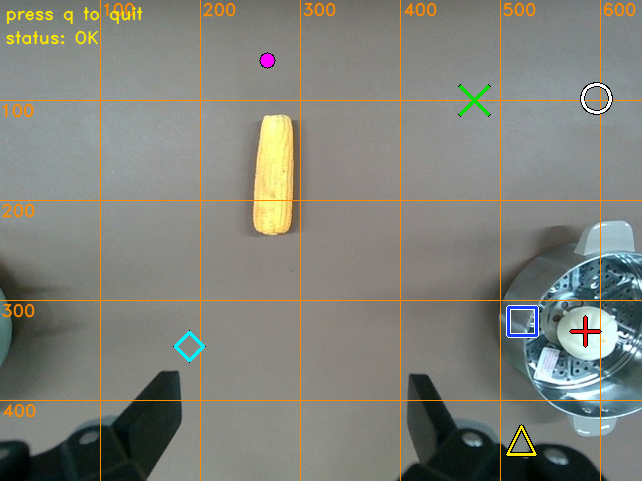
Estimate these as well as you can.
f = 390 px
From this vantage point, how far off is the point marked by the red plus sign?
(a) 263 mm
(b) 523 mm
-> b
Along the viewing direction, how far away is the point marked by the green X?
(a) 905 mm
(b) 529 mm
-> b
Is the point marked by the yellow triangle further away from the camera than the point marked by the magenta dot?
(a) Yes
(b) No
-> a
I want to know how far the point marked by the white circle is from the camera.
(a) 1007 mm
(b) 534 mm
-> b
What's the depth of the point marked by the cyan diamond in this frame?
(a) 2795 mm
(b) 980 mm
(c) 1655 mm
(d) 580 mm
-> d
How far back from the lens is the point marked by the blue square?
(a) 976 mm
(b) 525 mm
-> b
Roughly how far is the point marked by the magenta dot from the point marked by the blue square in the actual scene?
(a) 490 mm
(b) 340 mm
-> a
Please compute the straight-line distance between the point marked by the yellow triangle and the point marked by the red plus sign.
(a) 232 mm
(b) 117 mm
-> a
